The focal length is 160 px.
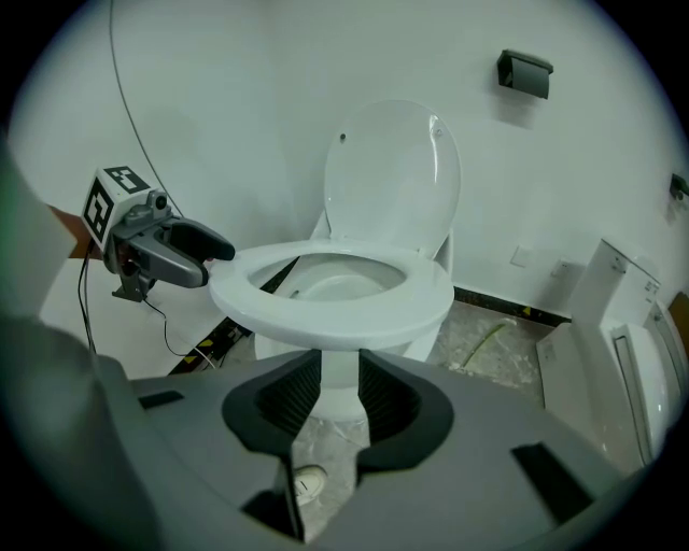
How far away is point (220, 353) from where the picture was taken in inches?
24.17

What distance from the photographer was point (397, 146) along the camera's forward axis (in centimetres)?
33.1

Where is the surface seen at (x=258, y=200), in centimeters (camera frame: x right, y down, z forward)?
(-44.6, -38.1, 74.8)

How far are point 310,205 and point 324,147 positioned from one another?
325 mm

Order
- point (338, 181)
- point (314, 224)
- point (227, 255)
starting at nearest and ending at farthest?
point (227, 255), point (338, 181), point (314, 224)

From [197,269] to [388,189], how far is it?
0.430m

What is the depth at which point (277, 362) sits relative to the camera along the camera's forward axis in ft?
0.261

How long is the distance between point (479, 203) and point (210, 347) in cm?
133.5

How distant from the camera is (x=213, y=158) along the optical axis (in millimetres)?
484

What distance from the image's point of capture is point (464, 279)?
2.376ft

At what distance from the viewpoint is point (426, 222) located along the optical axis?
37.1 cm

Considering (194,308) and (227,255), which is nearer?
(227,255)

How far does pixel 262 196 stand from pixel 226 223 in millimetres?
241

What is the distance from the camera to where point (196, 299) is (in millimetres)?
537

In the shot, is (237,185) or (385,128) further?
(237,185)

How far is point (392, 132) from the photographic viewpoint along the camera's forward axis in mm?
320

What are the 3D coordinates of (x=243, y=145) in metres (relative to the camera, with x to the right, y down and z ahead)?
(-0.473, -0.602, 0.572)

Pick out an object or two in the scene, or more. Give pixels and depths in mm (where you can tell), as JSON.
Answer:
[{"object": "lid", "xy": [393, 178], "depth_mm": 372}, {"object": "black box", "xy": [524, 72]}, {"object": "white toilet seat", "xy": [345, 313]}]
